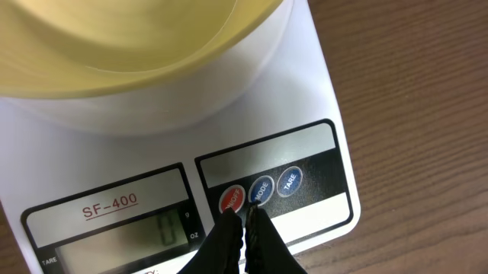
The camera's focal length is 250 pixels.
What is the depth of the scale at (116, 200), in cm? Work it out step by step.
True span ≈ 15.0 cm
Edge pixels: (11, 225), (339, 110)
Apparent span = √((339 − 11)² + (225 − 110)²) = 348 px
Depth = focal length × true span ÷ apparent span = 250 × 15.0 ÷ 348 = 10.8 cm
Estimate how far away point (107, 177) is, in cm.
10.4
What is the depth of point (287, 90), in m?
0.115
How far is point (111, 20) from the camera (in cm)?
9.1
